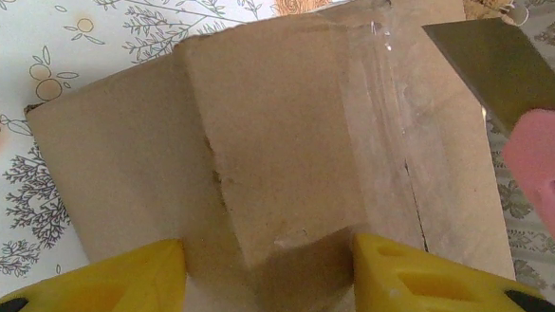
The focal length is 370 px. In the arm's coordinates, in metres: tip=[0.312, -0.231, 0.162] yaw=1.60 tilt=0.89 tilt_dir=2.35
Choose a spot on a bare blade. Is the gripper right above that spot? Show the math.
Bare blade: pixel (490, 52)
Spot straight below the gripper: (263, 255)
Offset right in the picture ≈ 0.037 m
Offset up in the picture ≈ 0.050 m
Picture right, in the arm's axes = (cos(yaw), sin(yaw)) = (cos(1.60), sin(1.60)) = (-0.029, 1.000)
Picture up, in the arm's axes = (-sin(yaw), cos(yaw)) = (-1.000, -0.029)
Move = offset right × picture right + offset up × picture up = 0.037 × (-0.029, 1.000) + 0.050 × (-1.000, -0.029) = (-0.051, 0.036) m
Target = tip + move = (0.312, -0.231) + (-0.051, 0.036) = (0.261, -0.195) m
Length of the move = √((-0.051)² + 0.036²) = 0.062 m
Lined up (within 0.02 m)? 0.062 ≥ 0.02, so no
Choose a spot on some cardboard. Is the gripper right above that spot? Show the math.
Cardboard: pixel (282, 133)
Spot straight below the gripper: (263, 255)
Offset right in the picture ≈ -0.007 m (measured parallel to the ground, though from here the point appears right of the landing spot)
Offset up in the picture ≈ 0.029 m
Picture right, in the arm's axes = (cos(yaw), sin(yaw)) = (cos(1.60), sin(1.60)) = (-0.029, 1.000)
Picture up, in the arm's axes = (-sin(yaw), cos(yaw)) = (-1.000, -0.029)
Move = offset right × picture right + offset up × picture up = -0.007 × (-0.029, 1.000) + 0.029 × (-1.000, -0.029) = (-0.029, -0.008) m
Target = tip + move = (0.312, -0.231) + (-0.029, -0.008) = (0.283, -0.239) m
Length of the move = √((-0.029)² + (-0.008)²) = 0.030 m
Lined up (within 0.02 m)? 0.030 ≥ 0.02, so no
